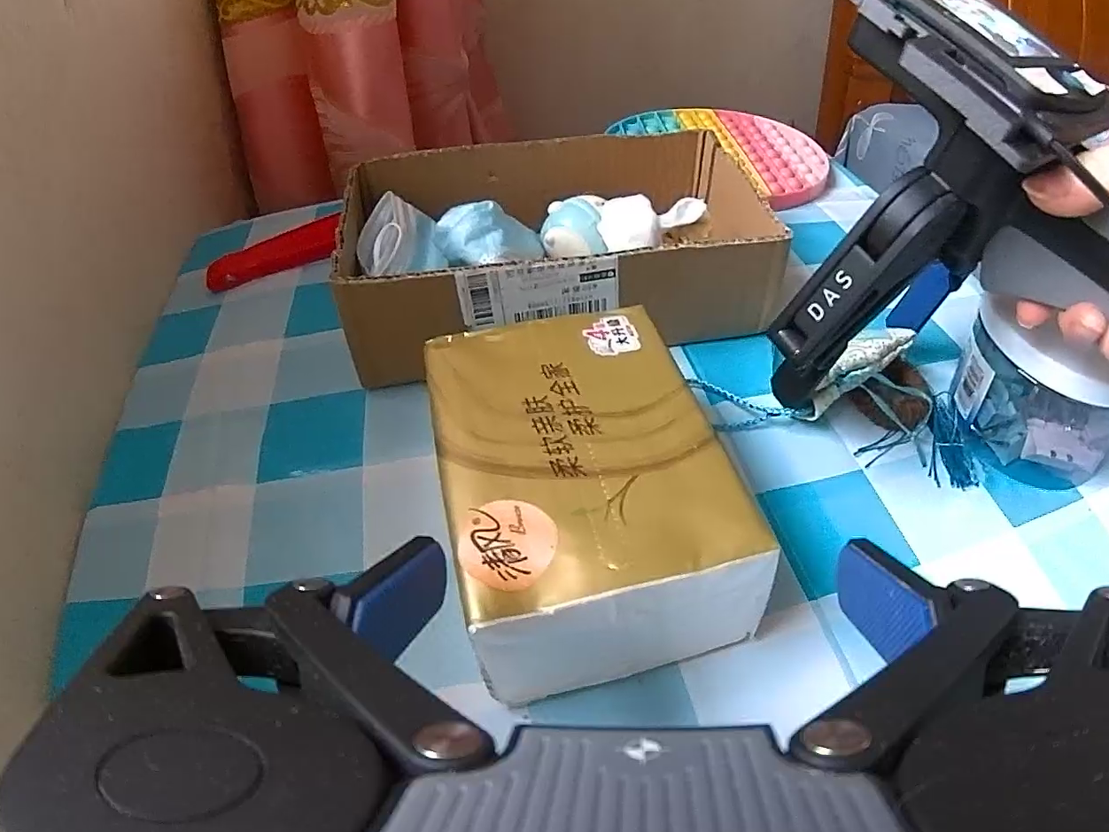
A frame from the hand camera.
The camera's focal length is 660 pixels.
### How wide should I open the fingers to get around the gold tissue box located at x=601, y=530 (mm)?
About 91mm.

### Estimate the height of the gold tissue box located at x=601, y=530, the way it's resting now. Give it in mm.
It stands 62mm high.

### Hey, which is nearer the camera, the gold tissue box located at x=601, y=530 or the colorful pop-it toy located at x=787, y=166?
Should be the gold tissue box.

